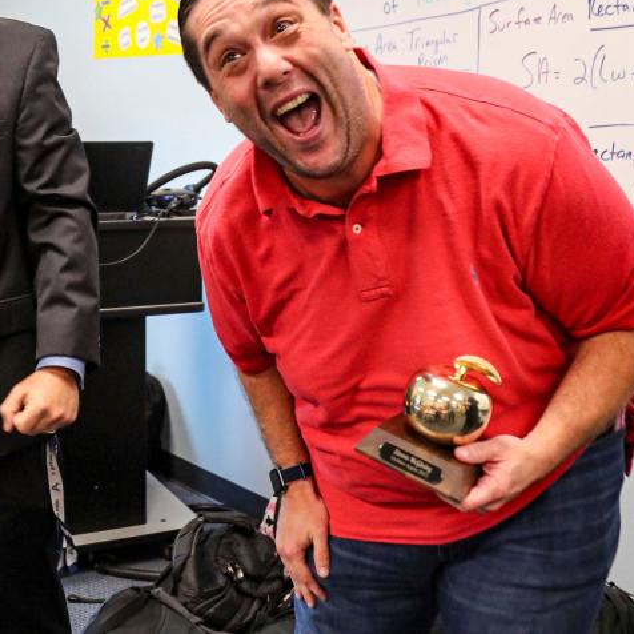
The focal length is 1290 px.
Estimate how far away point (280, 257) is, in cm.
154.6
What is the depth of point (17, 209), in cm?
179.5
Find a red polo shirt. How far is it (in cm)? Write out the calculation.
Pixel: (425, 279)
Edge pixels: (289, 386), (589, 147)
Span in the image = sqrt((589 - 289)^2 + (386 - 147)^2) = 384 px
Physical span: about 43.5 cm
Depth = focal length * physical span / span in the image = 1290 * 43.5 / 384 = 146.1 cm
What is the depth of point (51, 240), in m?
1.746
